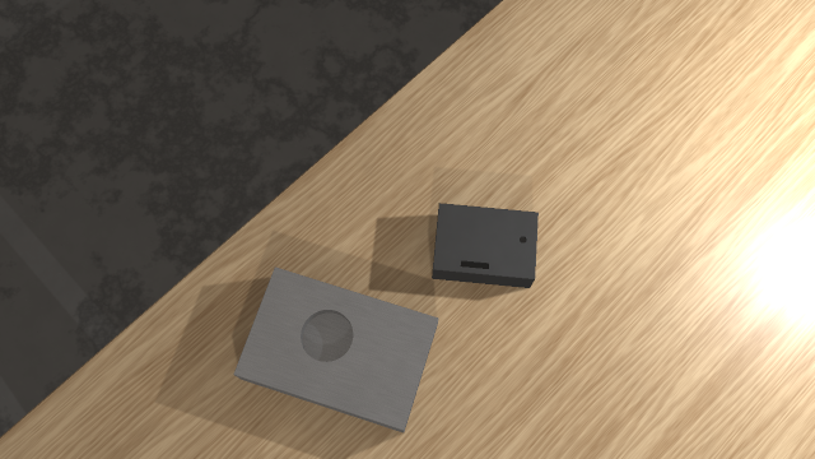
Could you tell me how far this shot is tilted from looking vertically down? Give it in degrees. 18 deg.
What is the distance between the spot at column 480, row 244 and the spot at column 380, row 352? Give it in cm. 15 centimetres.
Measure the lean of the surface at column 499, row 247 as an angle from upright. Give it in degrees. 90 deg.
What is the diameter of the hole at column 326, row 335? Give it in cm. 5 centimetres.
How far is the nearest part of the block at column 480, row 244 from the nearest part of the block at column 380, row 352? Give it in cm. 5 centimetres.
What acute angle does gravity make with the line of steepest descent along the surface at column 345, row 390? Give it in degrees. 90 deg.
